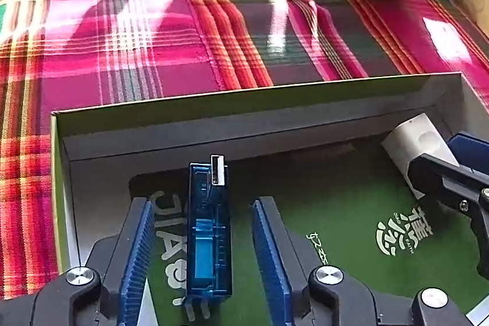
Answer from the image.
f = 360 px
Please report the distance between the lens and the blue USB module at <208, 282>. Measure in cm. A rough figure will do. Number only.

11

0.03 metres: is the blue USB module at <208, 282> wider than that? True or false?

False.

